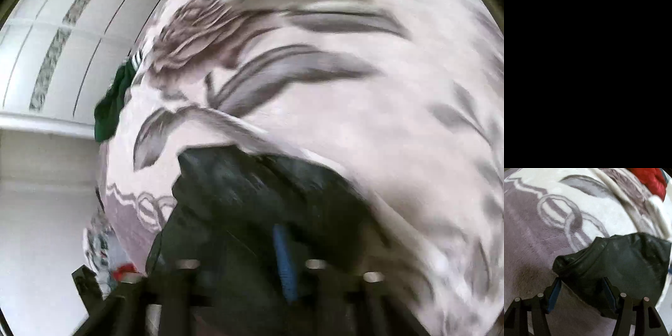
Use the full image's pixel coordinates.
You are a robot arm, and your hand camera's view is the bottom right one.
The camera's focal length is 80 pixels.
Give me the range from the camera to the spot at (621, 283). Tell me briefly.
It's 15.9 centimeters away.

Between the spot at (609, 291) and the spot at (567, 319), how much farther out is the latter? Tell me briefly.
It's 4.2 centimeters deeper.

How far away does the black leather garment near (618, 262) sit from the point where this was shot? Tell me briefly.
Estimated at 17.0 centimeters.

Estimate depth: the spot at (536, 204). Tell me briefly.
Depth: 15.3 centimeters.

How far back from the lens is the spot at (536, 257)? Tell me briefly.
The spot at (536, 257) sits about 13.7 centimeters away.

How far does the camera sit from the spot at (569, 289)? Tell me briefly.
Around 14.8 centimeters.

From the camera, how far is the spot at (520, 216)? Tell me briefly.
Estimated at 13.5 centimeters.

